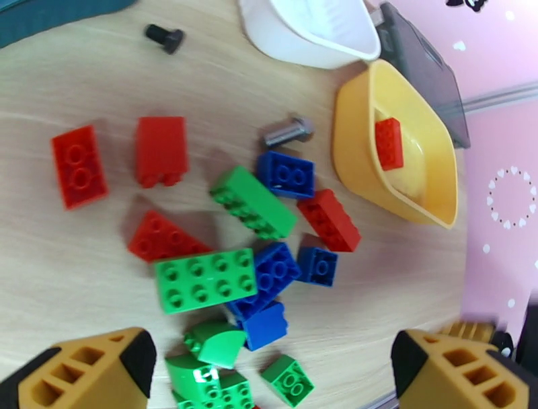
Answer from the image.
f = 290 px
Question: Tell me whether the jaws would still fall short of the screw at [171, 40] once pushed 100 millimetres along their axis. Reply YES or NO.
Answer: YES.

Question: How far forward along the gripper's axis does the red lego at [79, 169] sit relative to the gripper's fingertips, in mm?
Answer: Around 81 millimetres to go.

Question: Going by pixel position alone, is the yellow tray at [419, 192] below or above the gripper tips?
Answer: In the 2D image, the yellow tray at [419, 192] is above the gripper tips.

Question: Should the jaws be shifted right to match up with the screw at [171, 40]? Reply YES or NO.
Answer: NO.

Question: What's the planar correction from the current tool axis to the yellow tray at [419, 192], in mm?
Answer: It's 235 millimetres right and 76 millimetres down in the gripper's frame.

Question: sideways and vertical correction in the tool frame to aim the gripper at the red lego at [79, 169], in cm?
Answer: Aligning the claw with the red lego at [79, 169] in the tool frame takes 12.1 centimetres left and 4.1 centimetres up.

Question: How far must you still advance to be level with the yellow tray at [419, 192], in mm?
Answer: About 312 millimetres.

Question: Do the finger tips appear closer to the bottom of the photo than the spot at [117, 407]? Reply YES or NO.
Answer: NO.

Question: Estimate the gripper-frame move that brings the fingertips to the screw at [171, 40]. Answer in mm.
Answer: The hand-frame displacement from the fingertips to the screw at [171, 40] is 81 millimetres left, 120 millimetres up and 166 millimetres forward.

